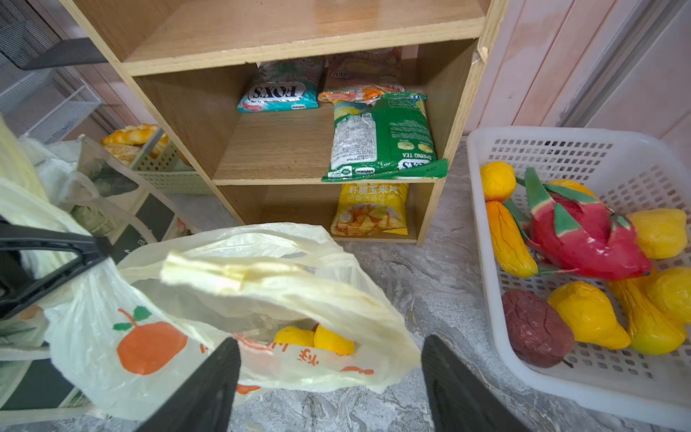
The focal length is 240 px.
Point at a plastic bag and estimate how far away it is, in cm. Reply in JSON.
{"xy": [370, 212], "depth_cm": 42.5}
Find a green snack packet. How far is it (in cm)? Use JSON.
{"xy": [382, 138], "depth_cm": 28.1}
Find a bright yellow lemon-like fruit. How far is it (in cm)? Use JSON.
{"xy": [497, 174], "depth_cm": 39.2}
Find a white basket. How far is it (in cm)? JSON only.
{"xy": [613, 165], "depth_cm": 39.0}
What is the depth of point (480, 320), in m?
0.35
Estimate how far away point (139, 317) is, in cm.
18.6
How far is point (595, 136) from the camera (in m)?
0.37
